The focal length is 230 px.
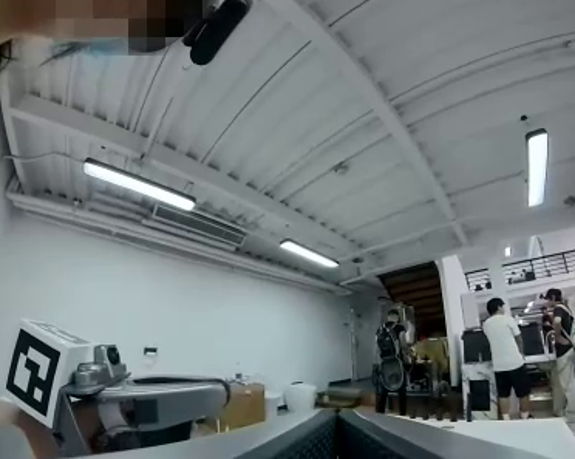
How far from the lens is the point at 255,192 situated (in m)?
2.776

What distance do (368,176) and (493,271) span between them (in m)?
2.420

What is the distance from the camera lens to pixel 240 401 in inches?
94.70

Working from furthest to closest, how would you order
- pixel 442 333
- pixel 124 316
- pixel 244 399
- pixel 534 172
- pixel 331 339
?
1. pixel 331 339
2. pixel 442 333
3. pixel 124 316
4. pixel 244 399
5. pixel 534 172

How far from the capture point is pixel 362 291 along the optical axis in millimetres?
5301

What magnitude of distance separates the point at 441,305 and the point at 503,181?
292.8 centimetres

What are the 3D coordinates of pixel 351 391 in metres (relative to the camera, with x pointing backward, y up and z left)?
(-3.505, -2.957, -1.099)

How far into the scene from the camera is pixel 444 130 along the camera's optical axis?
1784 mm

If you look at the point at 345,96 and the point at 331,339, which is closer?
the point at 345,96

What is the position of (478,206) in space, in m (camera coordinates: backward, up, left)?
(-2.551, 0.451, -2.483)

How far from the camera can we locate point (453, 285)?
3597mm

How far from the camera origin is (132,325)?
274.7 cm

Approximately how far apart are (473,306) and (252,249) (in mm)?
4712

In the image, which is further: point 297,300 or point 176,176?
point 297,300

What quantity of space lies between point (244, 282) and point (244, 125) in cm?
274.2

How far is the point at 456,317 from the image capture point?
126.31 inches

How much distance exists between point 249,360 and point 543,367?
4.379 m

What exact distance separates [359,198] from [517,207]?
2.248 meters

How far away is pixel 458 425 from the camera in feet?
2.724

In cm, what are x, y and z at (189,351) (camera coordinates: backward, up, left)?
(-304.1, -165.8, 148.2)

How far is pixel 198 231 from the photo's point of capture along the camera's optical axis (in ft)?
10.354

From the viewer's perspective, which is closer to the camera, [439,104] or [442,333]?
[439,104]

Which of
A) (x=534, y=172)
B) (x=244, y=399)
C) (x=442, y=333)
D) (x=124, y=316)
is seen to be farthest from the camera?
(x=442, y=333)
